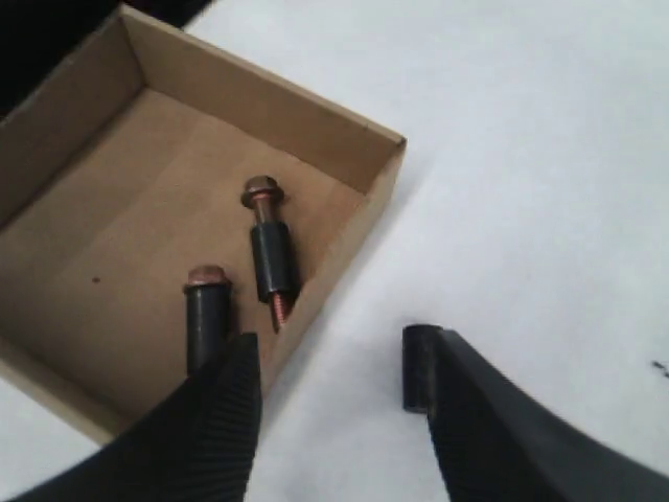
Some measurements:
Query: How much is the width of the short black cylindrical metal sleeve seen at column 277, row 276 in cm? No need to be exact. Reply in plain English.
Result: Probably around 2 centimeters.
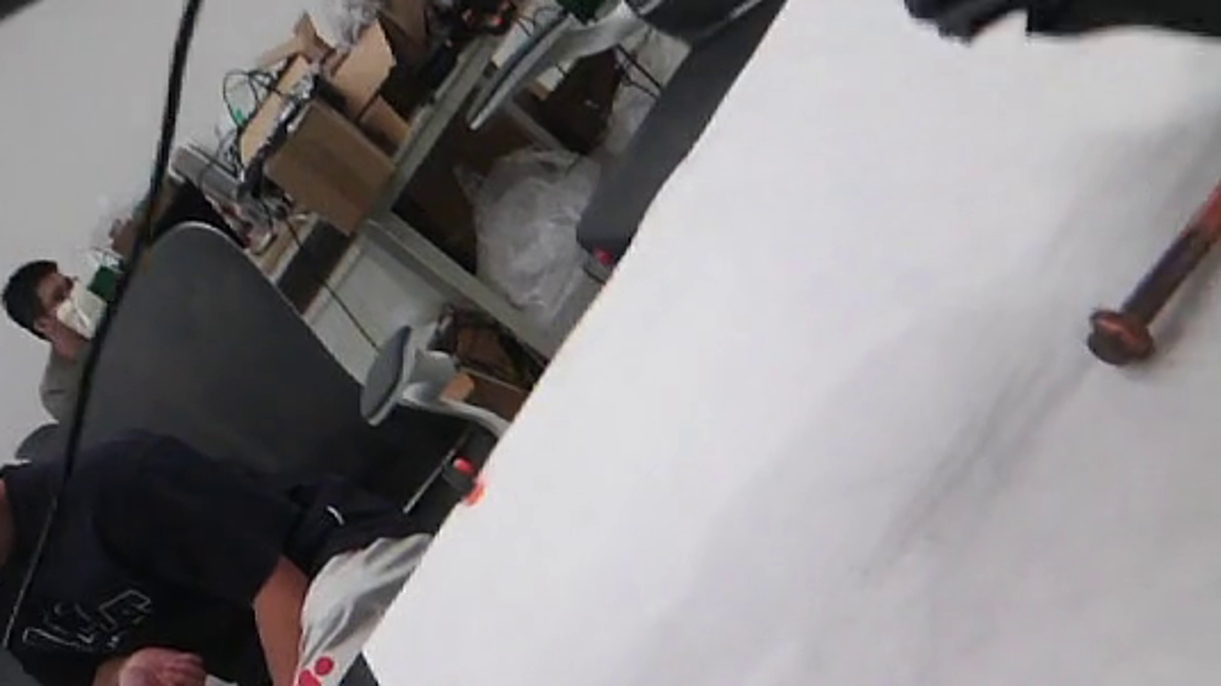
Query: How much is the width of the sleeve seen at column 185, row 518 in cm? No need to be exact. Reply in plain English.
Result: Probably around 17 centimeters.
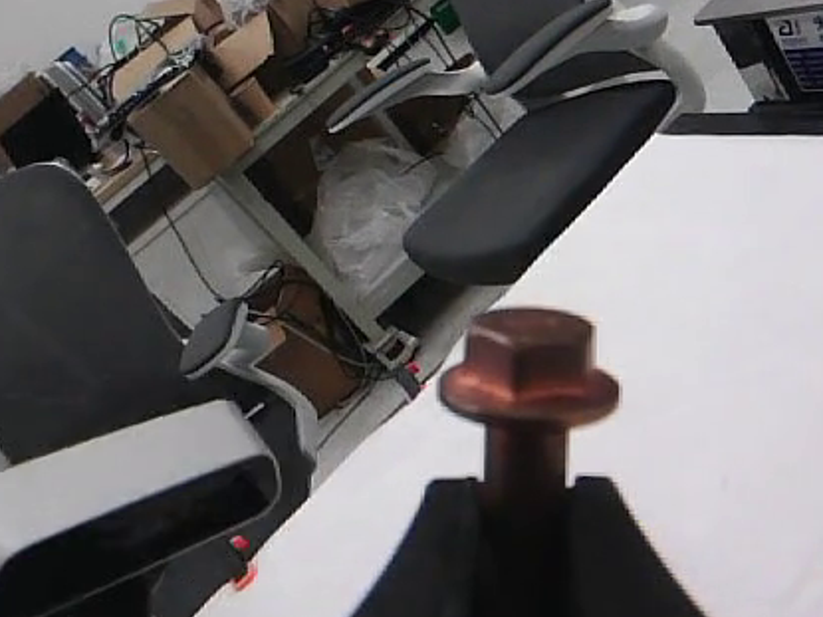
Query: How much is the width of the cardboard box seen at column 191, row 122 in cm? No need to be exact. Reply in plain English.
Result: Probably around 18 centimeters.
